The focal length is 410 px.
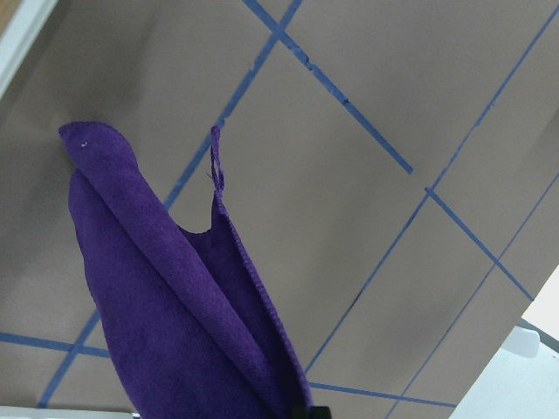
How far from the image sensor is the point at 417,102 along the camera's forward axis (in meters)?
0.57

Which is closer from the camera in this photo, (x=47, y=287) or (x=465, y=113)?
(x=47, y=287)

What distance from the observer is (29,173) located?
0.34 metres

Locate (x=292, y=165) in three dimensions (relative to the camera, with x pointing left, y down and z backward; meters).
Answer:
(-0.015, -0.057, -0.498)

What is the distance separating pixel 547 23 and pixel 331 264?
0.53m

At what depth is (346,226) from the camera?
0.60m

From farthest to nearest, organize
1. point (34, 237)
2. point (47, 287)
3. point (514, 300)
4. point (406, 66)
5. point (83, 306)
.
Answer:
point (514, 300), point (406, 66), point (83, 306), point (47, 287), point (34, 237)

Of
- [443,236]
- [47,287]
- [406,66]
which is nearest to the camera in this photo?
[47,287]

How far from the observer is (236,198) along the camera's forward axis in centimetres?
47.3

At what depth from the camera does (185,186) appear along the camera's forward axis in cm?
43.0

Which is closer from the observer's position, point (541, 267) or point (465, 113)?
point (465, 113)

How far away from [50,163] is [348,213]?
0.39 m

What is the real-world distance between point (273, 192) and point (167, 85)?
18.2 cm

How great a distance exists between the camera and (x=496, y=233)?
0.89 metres

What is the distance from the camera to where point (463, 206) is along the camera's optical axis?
76.2 cm

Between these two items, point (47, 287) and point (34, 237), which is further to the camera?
point (47, 287)

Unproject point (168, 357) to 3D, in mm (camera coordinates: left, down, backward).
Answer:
(57, 74, -206)

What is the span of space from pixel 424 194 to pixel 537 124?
31.5cm

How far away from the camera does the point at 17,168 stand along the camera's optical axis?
0.34 meters

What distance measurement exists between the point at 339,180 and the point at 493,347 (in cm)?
98.2

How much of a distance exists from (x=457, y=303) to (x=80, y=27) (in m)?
0.91

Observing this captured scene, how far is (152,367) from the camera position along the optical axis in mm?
210

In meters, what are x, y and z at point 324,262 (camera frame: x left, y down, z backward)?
(-0.067, 0.076, -0.611)
